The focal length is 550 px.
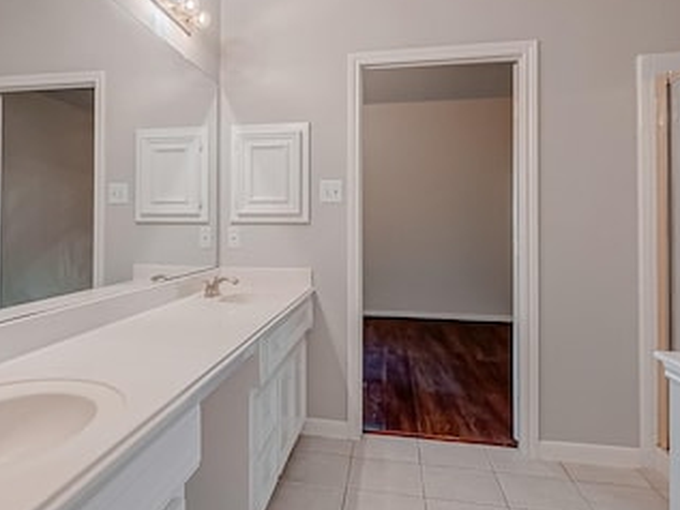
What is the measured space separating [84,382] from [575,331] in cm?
235

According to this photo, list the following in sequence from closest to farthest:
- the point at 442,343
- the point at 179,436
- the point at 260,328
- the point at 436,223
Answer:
the point at 179,436 < the point at 260,328 < the point at 442,343 < the point at 436,223

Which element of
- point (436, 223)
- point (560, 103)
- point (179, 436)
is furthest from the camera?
point (436, 223)

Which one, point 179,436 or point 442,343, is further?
point 442,343

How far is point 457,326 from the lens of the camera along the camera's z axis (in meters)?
5.99

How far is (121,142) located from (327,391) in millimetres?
1668

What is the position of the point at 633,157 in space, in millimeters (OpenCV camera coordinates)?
(1296, -457, 2733)

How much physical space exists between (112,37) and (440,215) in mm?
4777

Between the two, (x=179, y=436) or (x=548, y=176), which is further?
(x=548, y=176)

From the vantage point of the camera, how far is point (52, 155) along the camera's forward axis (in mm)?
1495

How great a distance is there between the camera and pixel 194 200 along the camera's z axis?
2.48 m

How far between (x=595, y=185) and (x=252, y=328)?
186 cm

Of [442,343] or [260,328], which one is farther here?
[442,343]

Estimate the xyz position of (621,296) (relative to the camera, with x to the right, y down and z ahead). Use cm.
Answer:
(124, 18, 278)

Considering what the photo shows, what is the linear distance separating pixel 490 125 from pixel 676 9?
3355 millimetres

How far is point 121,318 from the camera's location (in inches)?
69.8

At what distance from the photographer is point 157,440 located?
3.10 ft

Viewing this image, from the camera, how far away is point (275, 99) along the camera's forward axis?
283 cm

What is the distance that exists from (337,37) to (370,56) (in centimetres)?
20

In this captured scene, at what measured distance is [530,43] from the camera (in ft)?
8.97

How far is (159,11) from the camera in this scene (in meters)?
2.06

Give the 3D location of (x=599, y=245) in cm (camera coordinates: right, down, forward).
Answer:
(116, -6, 277)

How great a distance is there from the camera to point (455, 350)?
4.99 meters
